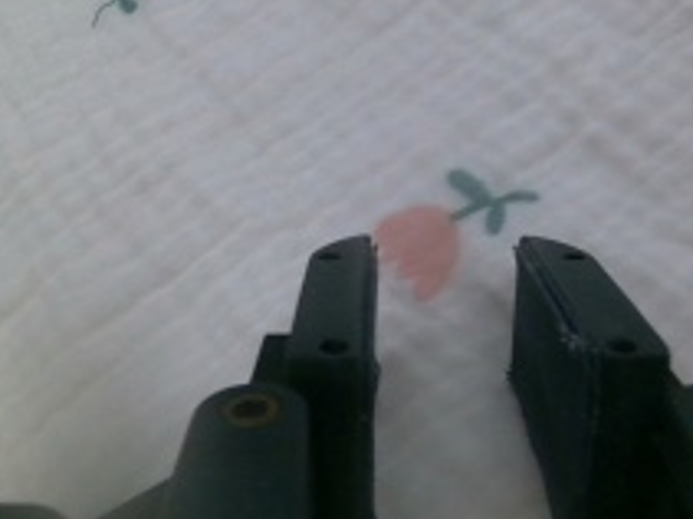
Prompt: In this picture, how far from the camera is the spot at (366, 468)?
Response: roughly 7.4 cm

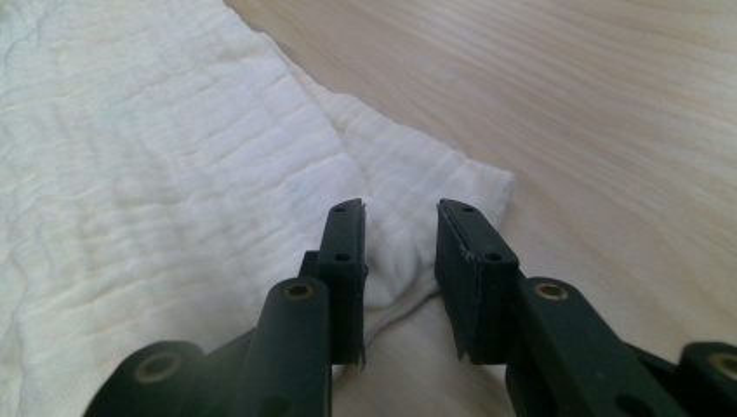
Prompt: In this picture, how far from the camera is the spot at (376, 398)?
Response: roughly 10.1 cm

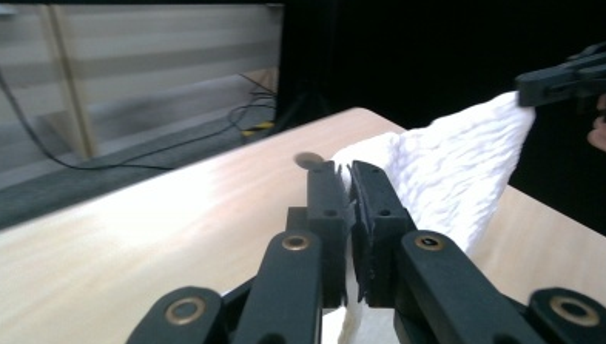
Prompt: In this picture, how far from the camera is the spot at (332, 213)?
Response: roughly 8.2 cm

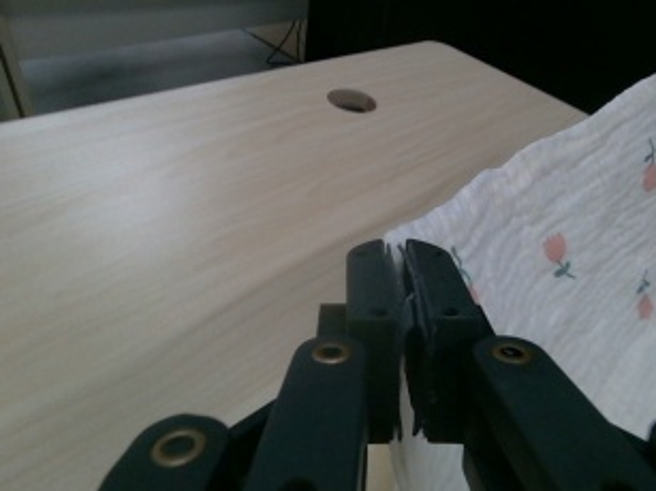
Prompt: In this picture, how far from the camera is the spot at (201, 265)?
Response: roughly 27.1 cm

